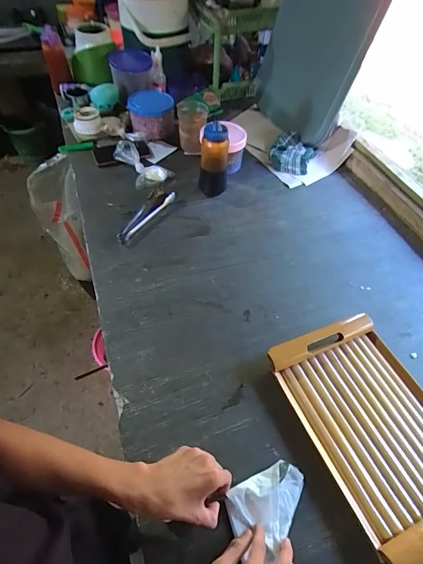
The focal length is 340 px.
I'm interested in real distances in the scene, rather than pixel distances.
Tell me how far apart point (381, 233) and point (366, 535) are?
65.9cm

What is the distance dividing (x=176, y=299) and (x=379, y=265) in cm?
48.7

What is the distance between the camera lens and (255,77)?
128.3cm

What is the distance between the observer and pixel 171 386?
1.945ft

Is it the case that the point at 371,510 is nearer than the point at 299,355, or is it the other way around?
the point at 371,510

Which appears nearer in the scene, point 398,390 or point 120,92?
point 398,390

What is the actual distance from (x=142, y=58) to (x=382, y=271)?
45.37 inches

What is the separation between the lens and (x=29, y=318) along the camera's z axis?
1.79 meters

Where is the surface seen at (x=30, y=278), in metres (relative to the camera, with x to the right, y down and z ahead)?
(-1.049, -0.018, 1.948)

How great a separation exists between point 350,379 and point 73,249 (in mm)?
1452

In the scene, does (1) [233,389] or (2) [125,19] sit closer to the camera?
(1) [233,389]

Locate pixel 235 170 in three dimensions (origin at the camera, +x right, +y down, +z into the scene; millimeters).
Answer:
(71, -331, 990)

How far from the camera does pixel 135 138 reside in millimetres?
1062

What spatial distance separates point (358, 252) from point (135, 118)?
780 millimetres

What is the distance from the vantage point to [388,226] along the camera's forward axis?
87.9cm

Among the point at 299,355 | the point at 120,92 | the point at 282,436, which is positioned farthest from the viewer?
the point at 120,92

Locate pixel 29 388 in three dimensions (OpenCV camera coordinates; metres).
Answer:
(-0.840, 0.491, 1.548)

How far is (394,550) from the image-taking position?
43.8cm

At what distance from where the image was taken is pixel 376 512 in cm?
48.8

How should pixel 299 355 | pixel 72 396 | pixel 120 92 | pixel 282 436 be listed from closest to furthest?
1. pixel 282 436
2. pixel 299 355
3. pixel 120 92
4. pixel 72 396

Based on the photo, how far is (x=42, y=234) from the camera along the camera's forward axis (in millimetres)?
2233

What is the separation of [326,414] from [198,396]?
220 millimetres

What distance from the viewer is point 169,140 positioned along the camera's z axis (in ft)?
3.57
